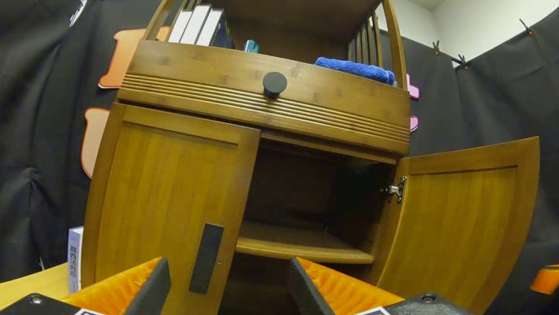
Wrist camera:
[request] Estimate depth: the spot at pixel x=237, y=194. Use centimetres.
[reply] 40.3 cm.
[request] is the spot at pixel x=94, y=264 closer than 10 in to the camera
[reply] No.
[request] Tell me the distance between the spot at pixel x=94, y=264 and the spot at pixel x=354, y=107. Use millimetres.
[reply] 592 mm.
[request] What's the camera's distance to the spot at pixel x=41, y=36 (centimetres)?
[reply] 57.1 cm.
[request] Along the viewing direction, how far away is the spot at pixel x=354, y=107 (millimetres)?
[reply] 435 mm.
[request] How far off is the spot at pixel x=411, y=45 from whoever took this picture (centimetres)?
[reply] 87.6 cm.
